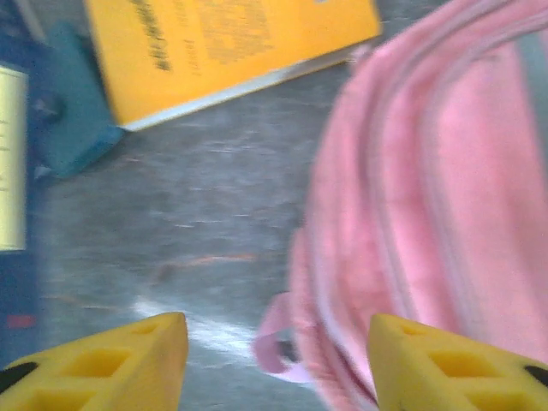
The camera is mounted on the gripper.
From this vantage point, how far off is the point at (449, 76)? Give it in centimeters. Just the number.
16.5
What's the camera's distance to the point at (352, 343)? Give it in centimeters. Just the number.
17.1
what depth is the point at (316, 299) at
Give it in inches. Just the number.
7.3
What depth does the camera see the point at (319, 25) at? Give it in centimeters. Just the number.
23.9
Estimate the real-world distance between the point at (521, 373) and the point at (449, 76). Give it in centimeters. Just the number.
14.5
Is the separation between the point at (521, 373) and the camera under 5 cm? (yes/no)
No
